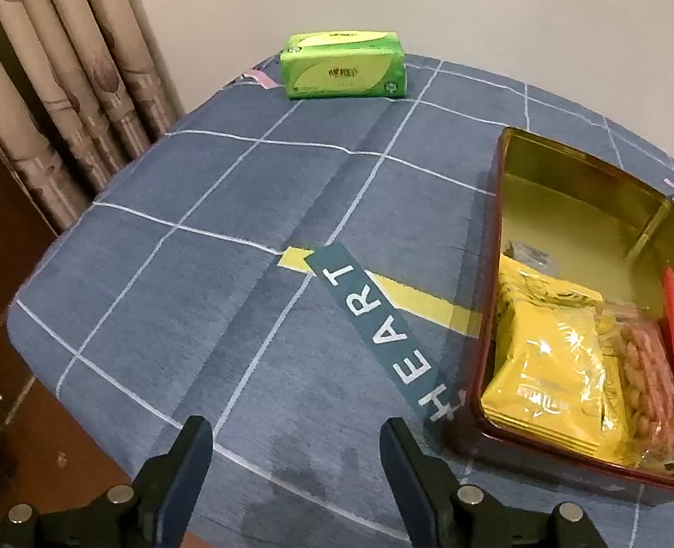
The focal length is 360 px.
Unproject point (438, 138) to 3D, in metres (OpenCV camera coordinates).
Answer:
(0.097, -0.129, 0.317)

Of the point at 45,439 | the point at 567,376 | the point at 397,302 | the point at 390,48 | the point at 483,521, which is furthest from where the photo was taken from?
the point at 45,439

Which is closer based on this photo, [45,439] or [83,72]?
[83,72]

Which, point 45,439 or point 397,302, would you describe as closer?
point 397,302

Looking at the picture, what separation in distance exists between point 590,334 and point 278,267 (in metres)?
0.185

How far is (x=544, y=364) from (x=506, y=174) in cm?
19.8

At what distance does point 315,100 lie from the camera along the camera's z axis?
37.9cm

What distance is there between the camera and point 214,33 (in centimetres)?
57.2

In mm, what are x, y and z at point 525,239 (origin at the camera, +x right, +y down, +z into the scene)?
(137, -29, 239)

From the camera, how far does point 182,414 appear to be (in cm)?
17.2

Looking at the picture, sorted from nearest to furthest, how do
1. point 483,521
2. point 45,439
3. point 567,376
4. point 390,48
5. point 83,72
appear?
point 483,521, point 567,376, point 390,48, point 83,72, point 45,439

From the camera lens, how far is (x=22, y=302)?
0.230 metres

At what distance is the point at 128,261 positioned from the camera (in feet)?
0.807

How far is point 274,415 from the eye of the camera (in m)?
0.171

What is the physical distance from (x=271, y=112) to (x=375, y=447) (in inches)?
13.62

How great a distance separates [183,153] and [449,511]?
36.8cm

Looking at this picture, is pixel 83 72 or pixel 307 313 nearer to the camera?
pixel 307 313

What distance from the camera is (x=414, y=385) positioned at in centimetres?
18.1

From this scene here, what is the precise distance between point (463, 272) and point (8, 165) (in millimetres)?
754

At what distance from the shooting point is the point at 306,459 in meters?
0.157

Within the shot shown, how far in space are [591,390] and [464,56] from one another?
490mm

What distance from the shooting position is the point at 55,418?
2.154 feet

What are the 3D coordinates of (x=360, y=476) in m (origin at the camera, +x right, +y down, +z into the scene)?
(0.013, 0.094, 0.152)
